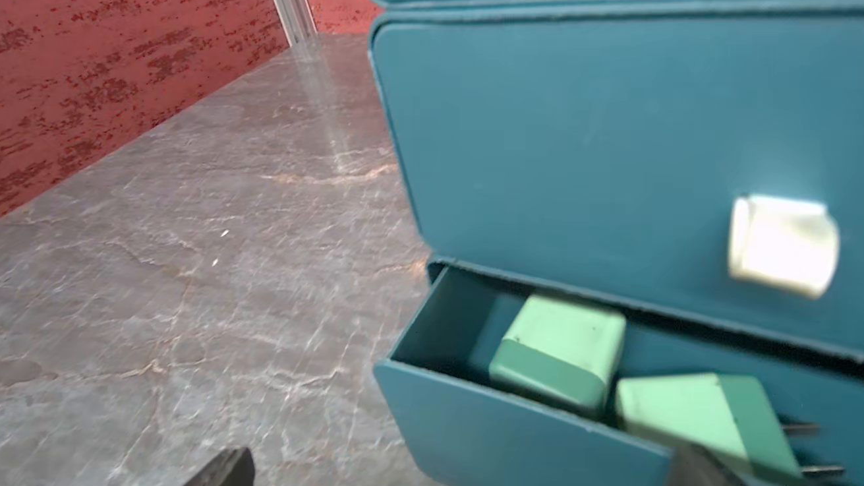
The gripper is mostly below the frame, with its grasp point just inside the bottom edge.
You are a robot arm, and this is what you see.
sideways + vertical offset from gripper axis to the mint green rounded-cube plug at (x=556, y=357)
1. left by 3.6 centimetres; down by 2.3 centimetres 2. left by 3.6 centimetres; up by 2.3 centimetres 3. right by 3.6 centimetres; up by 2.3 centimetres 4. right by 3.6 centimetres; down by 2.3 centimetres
4.
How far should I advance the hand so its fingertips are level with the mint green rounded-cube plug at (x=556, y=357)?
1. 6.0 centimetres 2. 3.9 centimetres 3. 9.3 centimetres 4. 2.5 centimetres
1.
